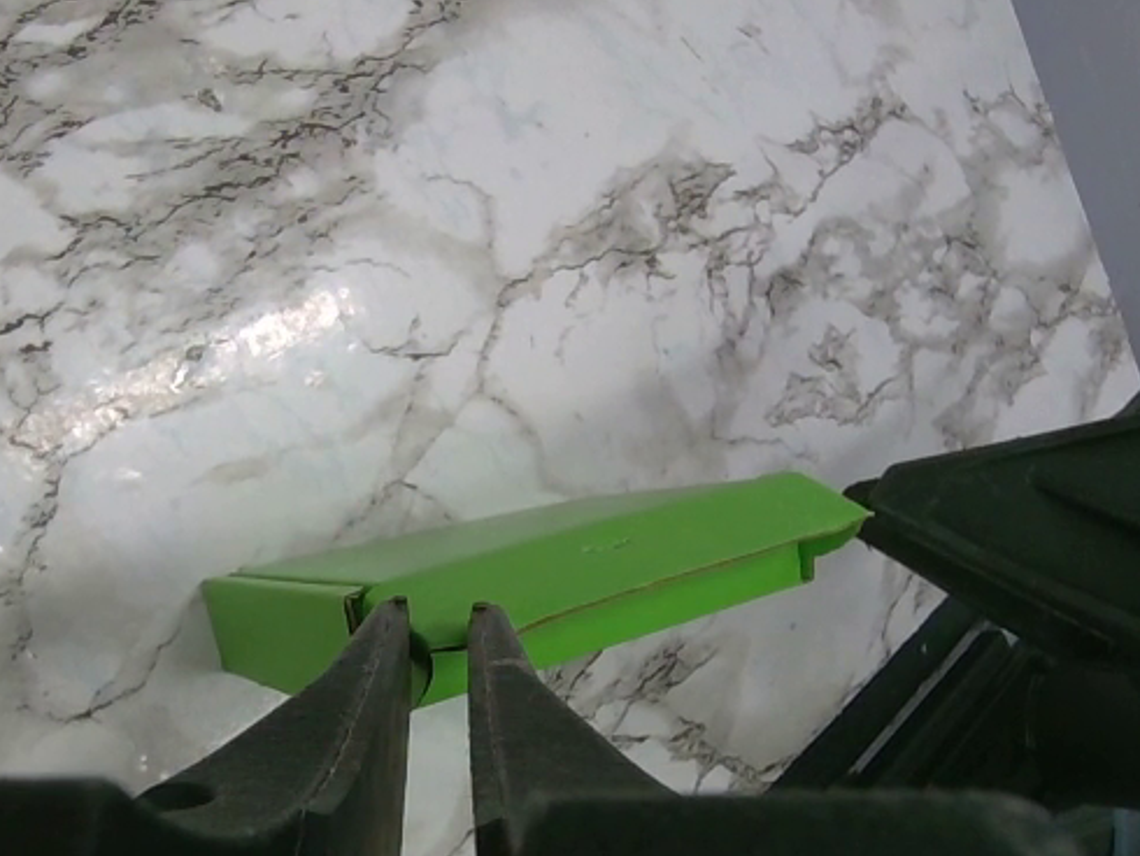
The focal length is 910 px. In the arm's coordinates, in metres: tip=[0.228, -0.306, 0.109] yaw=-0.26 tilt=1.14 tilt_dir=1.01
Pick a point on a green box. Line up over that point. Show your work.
Green box: at (589, 573)
Spot straight below the gripper: (302, 640)
Gap right in the picture ≈ 0.042 m
Gap up in the picture ≈ 0.012 m
Picture right, in the arm's axes = (cos(yaw), sin(yaw)) = (cos(-0.26), sin(-0.26)) = (0.966, -0.257)
Picture up, in the arm's axes = (-sin(yaw), cos(yaw)) = (0.257, 0.966)
Move = gap right · picture right + gap up · picture up = 0.042 · (0.966, -0.257) + 0.012 · (0.257, 0.966) = (0.044, 0.001) m
Goal = tip + move = (0.228, -0.306) + (0.044, 0.001) = (0.272, -0.305) m
Distance to move = √(0.044² + 0.001²) = 0.044 m
Already lined up (within 0.02 m)? 0.044 ≥ 0.02, so no
